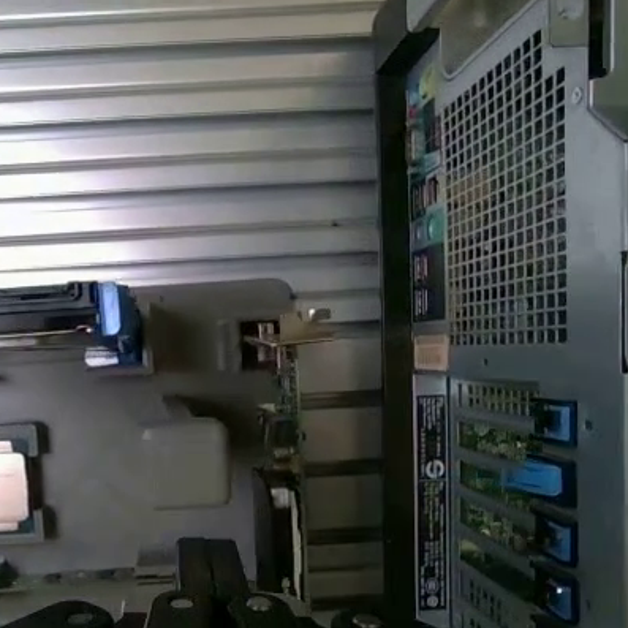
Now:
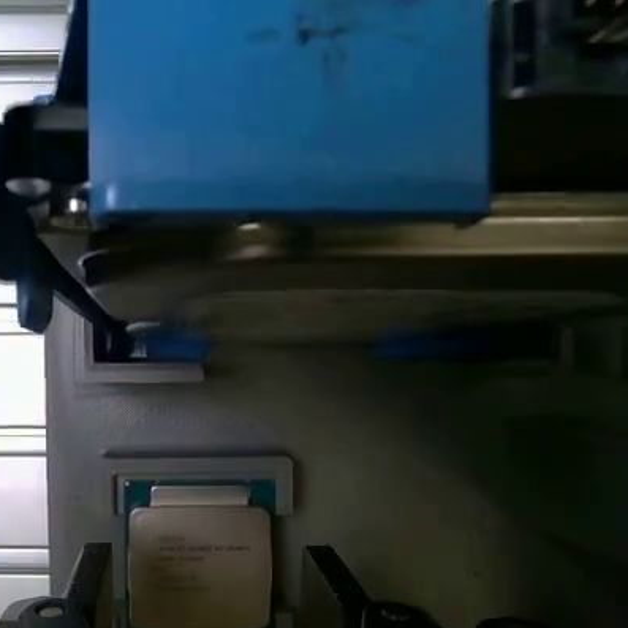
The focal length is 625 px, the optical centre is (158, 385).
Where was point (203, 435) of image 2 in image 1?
out of view
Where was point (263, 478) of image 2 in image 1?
[20, 436]
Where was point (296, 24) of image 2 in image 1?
out of view
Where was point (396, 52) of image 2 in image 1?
out of view
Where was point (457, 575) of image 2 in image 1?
[143, 486]
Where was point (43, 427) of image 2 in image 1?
out of view
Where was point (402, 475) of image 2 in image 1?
[106, 431]
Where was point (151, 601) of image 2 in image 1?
out of view
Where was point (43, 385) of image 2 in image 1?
out of view
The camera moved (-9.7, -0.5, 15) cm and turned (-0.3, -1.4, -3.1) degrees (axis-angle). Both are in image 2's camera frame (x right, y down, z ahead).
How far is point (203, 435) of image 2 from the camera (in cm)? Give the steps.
Same point in image 1: out of view, so can't triangulate
Estimated depth ≈ 19.1 cm
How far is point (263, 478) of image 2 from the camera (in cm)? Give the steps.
Same point in image 1: (20, 436)
Lens distortion: small
With the camera's turn undone = (20, 436) rotated by (0.3, 1.4, 3.1) degrees = (34, 425)
Disparity in x = 34 − 263 = -229 px
Pixels from centre = 34 − 158 = -124 px
Depth = (focal length × move right − pixels from centre × move ahead) ÷ disparity = (625 × (-9.7) − (-124) × 15) ÷ (-229) = (-6062.5 − (-1860)) ÷ (-229) = -4202.5 ÷ (-229) = 18.4 cm
